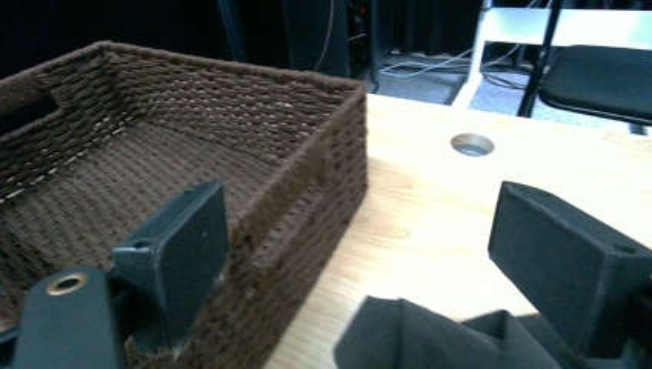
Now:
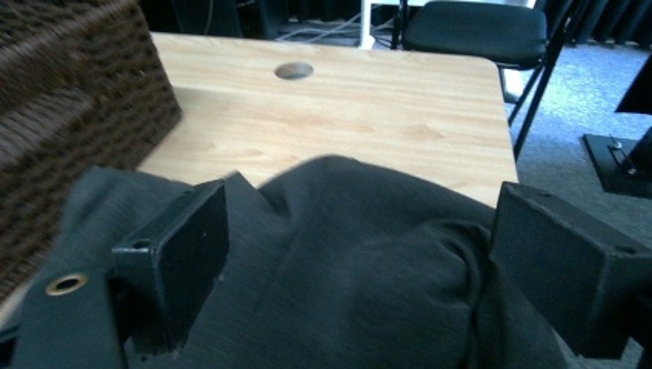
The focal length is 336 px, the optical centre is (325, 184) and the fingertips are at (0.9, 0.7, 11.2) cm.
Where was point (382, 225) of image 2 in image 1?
out of view
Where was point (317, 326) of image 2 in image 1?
out of view
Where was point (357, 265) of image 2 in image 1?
out of view
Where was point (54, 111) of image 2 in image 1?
[300, 208]
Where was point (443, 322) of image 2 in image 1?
out of view
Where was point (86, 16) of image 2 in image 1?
[336, 111]
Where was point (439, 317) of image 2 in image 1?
out of view
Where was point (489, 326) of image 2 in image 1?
out of view
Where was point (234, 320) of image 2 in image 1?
out of view
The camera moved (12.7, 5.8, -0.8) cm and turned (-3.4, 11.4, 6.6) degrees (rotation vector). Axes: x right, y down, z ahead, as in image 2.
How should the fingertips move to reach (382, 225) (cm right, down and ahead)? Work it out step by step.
Same point in image 1: out of view, so can't triangulate
Depth ≈ 17.5 cm
Right of the camera = (x − centre x) × depth / focal length = (382 − 325) × 17.5 / 336 = 3.0 cm
Down from the camera = (y − centre y) × depth / focal length = (225 − 184) × 17.5 / 336 = 2.1 cm
From the fingertips = (right, down, depth) − fingertips = (3.0, 2.1, 17.5) − (0.9, 0.7, 11.2) = (2.1, 1.4, 6.3) cm
Is that point where the fingertips would close? no
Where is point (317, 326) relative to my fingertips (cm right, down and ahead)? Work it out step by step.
Same point in image 1: out of view, so can't triangulate
Depth ≈ 15.4 cm
Right of the camera = (x − centre x) × depth / focal length = (317 − 325) × 15.4 / 336 = -0.4 cm
Down from the camera = (y − centre y) × depth / focal length = (326 − 184) × 15.4 / 336 = 6.5 cm
From the fingertips = (right, down, depth) − fingertips = (-0.4, 6.5, 15.4) − (0.9, 0.7, 11.2) = (-1.3, 5.8, 4.2) cm
Is that point where the fingertips would close? no
